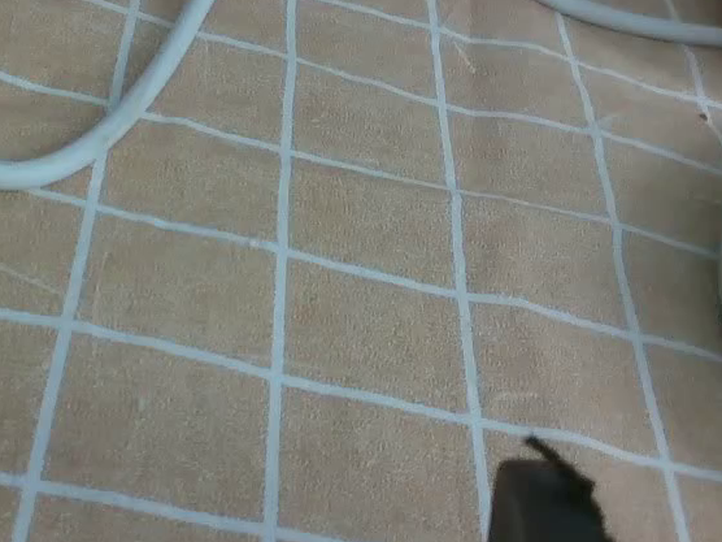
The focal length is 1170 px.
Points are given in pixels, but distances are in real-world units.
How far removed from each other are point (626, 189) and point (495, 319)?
0.083 m

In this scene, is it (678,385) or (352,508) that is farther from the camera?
(678,385)

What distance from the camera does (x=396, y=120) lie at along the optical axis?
34.0 cm

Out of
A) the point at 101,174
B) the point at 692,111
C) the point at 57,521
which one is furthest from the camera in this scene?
the point at 692,111

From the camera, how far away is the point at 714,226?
36.2 centimetres

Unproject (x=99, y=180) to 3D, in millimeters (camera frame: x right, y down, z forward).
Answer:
(-63, -22, 279)

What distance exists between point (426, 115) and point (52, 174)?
122 millimetres

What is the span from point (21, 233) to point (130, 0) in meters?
0.103

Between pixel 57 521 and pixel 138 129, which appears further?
pixel 138 129

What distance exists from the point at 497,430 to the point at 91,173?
113mm

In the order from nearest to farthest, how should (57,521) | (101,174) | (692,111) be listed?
(57,521), (101,174), (692,111)

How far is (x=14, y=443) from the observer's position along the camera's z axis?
22.2 cm

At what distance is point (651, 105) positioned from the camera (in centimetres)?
39.5

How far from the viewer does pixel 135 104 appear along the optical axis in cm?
29.7

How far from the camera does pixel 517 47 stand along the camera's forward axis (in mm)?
391

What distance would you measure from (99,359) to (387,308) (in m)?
0.076

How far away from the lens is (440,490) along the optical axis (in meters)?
0.257

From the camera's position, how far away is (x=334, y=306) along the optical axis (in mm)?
281

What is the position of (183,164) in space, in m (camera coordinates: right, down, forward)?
(-0.045, -0.027, 0.294)

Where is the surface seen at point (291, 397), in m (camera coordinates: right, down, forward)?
(-0.015, 0.028, 0.258)

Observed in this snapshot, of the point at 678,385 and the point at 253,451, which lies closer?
the point at 253,451

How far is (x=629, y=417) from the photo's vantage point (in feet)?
0.961
